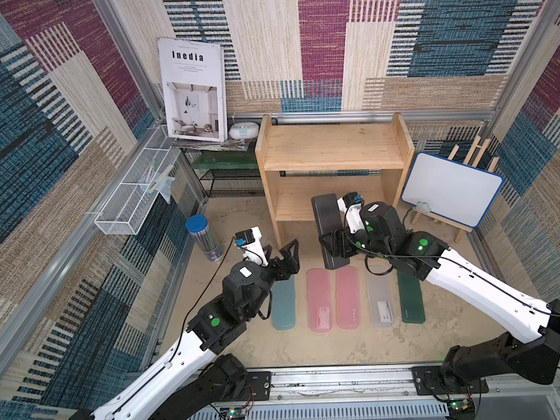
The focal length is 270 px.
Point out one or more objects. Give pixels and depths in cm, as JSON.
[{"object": "dark green pencil case", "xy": [412, 310], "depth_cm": 86.2}, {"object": "white wire basket", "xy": [126, 210], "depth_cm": 72.0}, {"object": "whiteboard with blue frame", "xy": [468, 194], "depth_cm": 92.3}, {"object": "green tray on rack", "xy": [207, 160], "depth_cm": 101.0}, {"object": "clear pencil tube blue cap", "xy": [197, 225], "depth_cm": 86.6}, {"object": "wooden easel", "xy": [480, 158], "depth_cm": 90.0}]
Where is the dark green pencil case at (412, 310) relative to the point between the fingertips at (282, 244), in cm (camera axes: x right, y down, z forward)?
40.0, 23.1, 16.4
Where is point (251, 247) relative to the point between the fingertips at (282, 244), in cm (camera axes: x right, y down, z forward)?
-5.4, -0.3, -10.7
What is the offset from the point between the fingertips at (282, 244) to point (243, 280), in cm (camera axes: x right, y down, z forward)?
-4.3, 4.5, -21.0
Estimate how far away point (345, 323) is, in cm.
85.6
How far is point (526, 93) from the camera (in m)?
0.845
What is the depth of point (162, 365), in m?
0.450
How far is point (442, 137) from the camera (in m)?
1.066
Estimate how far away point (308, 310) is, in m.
0.883
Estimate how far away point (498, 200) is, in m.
0.987
